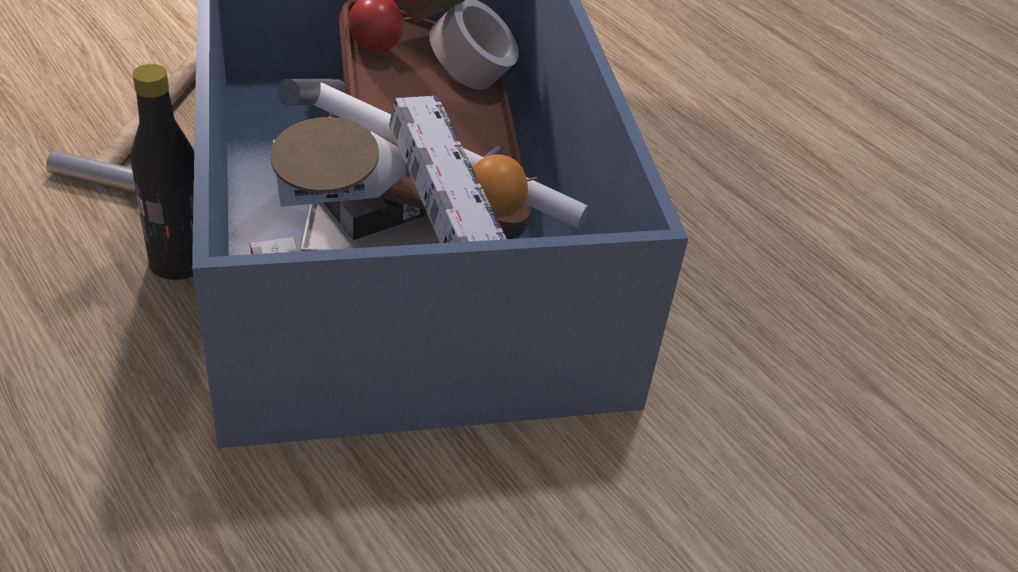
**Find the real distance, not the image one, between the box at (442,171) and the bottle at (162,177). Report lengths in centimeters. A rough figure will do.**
27 cm

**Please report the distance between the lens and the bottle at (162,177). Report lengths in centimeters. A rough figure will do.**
107 cm

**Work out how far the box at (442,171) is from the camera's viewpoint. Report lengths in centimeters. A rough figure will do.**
106 cm

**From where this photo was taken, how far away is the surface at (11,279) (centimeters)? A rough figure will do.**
114 cm

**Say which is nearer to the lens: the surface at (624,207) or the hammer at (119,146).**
The surface at (624,207)

